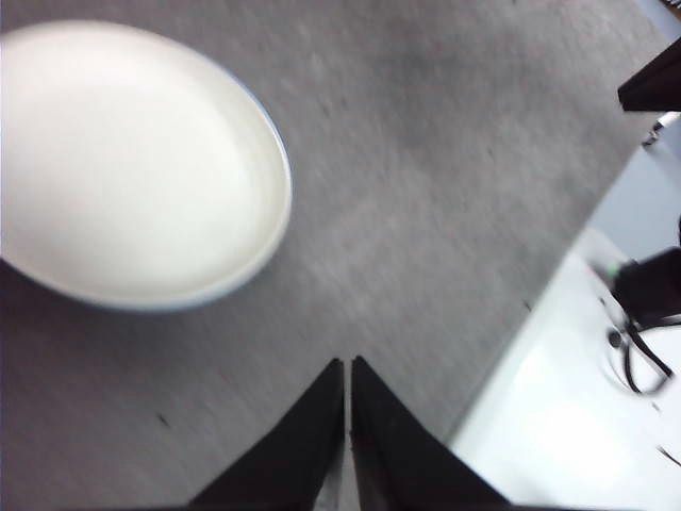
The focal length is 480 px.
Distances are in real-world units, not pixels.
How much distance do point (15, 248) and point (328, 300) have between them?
19.7 centimetres

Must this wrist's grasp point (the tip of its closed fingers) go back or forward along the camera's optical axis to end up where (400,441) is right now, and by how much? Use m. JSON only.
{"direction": "back", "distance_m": 0.042}

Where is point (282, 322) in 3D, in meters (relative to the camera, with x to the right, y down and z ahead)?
(-0.047, 0.047, 0.343)

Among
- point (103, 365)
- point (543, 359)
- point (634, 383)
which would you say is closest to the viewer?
point (103, 365)

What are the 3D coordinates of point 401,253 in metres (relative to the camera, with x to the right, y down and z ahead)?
(0.045, -0.002, 0.408)

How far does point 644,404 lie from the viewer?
0.459m

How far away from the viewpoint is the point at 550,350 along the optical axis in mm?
436

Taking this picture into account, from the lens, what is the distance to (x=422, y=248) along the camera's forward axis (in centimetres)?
42.1

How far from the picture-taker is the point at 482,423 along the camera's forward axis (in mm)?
380

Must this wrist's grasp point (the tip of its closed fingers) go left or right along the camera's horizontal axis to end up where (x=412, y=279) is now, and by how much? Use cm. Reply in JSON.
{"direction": "right", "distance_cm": 5.2}

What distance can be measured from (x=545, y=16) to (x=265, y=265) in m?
0.544

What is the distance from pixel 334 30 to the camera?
0.467m

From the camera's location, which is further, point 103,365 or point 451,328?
point 451,328

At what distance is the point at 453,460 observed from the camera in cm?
7.7

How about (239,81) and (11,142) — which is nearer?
(11,142)

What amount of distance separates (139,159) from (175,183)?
0.085 ft

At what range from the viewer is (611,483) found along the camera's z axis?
40.8cm

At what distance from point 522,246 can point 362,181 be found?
0.176 metres

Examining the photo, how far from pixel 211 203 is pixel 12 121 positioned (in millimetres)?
118

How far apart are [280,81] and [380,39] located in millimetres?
138

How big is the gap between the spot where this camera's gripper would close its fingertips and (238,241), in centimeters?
21.3

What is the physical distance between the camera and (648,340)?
19.45 inches

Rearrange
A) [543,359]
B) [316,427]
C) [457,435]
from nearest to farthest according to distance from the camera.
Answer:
[316,427] < [457,435] < [543,359]

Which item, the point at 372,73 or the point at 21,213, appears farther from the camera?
the point at 372,73

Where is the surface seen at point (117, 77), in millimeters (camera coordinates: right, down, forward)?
(-151, -117, 317)

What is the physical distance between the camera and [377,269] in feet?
1.288

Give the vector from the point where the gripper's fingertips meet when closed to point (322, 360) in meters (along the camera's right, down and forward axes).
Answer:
(-0.019, 0.045, 0.222)
